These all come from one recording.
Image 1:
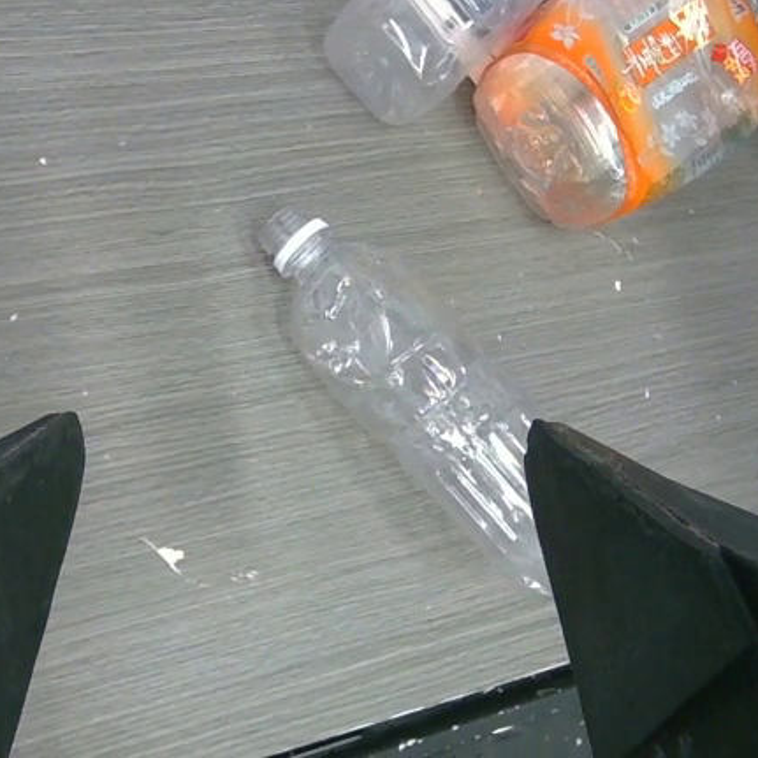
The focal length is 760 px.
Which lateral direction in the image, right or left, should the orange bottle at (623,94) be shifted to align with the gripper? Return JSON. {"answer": "left"}
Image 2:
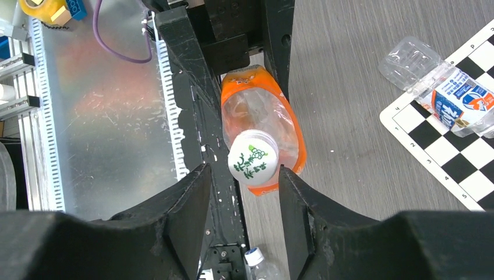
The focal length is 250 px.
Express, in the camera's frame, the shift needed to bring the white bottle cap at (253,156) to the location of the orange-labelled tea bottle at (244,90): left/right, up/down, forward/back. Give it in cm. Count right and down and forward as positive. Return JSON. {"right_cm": -0.6, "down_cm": -4.7, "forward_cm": 4.5}
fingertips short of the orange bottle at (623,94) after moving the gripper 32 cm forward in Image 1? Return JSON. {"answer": false}
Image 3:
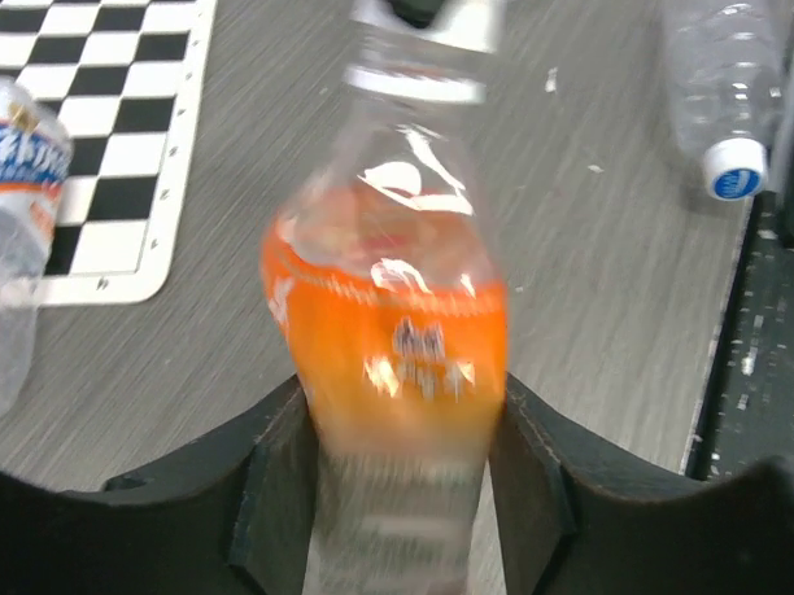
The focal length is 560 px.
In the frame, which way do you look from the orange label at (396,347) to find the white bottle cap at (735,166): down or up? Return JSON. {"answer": "up"}
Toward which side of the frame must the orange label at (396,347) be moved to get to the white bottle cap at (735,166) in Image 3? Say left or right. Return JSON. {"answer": "right"}
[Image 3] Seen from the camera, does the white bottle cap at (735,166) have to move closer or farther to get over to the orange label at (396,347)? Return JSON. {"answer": "closer"}
